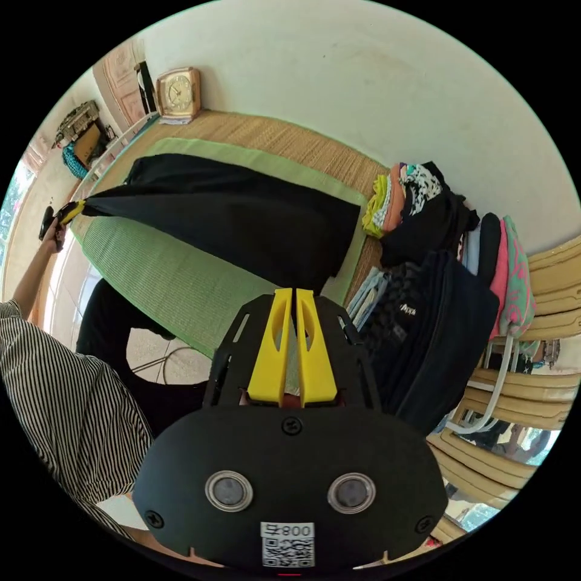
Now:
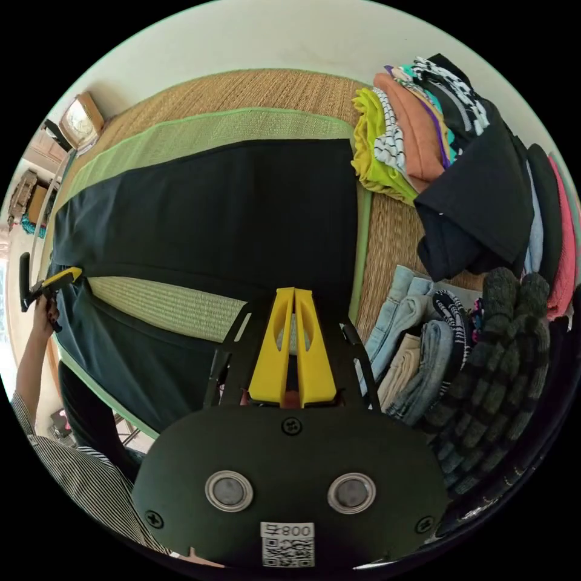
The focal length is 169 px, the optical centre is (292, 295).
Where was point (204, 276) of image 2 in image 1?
[278, 246]
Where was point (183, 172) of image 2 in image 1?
[274, 190]
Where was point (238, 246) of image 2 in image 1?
[300, 238]
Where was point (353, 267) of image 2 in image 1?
[351, 265]
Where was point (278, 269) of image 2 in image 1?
[317, 254]
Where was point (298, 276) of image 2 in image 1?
[325, 261]
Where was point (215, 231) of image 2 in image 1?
[289, 228]
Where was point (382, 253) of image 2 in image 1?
[365, 263]
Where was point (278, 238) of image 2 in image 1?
[319, 241]
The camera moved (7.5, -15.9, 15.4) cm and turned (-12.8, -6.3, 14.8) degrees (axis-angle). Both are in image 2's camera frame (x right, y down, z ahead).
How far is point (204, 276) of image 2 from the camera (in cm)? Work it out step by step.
Match in image 1: (278, 246)
Lens distortion: too large to triangulate
Depth ≈ 18.7 cm
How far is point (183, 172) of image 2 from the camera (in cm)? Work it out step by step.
Match in image 1: (274, 190)
Lens distortion: too large to triangulate
Depth ≈ 18.4 cm
